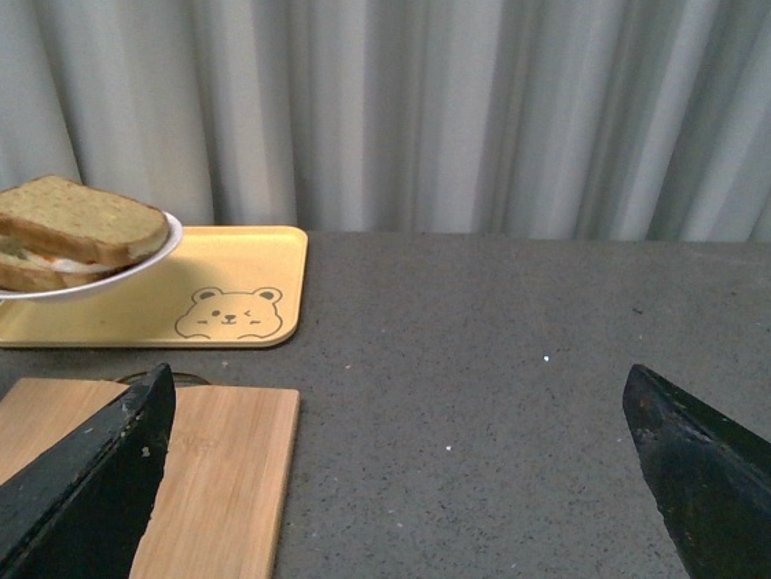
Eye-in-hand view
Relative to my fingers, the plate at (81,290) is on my left.
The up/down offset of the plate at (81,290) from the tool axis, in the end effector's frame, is 6.4 inches down.
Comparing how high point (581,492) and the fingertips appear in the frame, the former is lower.
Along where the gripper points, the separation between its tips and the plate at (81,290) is 10.6 inches.
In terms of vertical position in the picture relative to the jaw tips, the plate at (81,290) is further up.
